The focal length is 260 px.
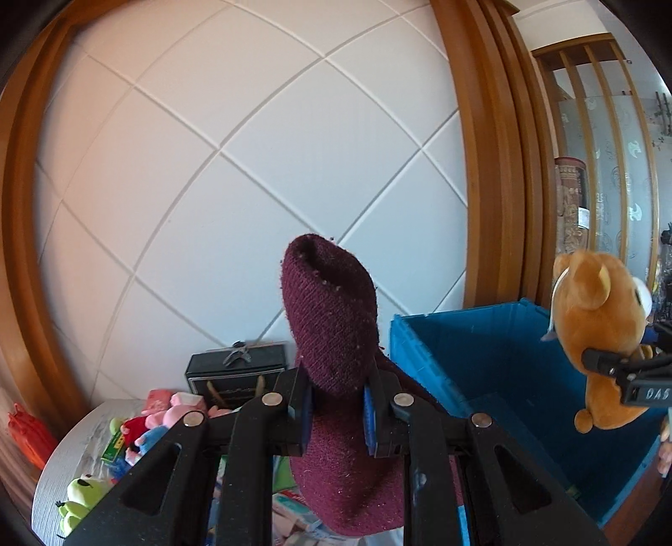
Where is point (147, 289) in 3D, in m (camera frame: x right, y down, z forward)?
(-0.526, 0.013, 0.584)

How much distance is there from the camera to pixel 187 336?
0.648m

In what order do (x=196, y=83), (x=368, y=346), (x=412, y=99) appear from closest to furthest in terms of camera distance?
(x=368, y=346) → (x=196, y=83) → (x=412, y=99)

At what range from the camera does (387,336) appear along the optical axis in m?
0.814

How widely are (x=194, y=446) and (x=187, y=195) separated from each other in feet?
2.199

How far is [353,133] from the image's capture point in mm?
627

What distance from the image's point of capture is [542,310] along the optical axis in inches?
19.34

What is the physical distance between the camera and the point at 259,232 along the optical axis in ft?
2.090

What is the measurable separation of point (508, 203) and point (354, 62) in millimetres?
643

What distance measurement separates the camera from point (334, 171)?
2.113 feet

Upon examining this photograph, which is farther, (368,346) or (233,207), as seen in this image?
(233,207)

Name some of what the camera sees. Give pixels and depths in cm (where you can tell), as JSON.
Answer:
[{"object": "blue crate", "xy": [496, 361], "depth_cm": 60.9}, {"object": "maroon knitted sock", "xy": [332, 319], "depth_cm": 8.5}, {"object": "cluttered round table", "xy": [55, 466]}]

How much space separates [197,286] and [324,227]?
37.9cm

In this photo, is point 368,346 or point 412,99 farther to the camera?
point 412,99

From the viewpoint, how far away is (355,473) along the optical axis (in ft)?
0.314

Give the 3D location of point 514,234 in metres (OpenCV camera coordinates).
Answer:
(0.573, -0.160, 0.673)

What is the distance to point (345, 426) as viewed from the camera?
0.094 metres

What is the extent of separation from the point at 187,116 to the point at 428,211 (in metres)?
0.756
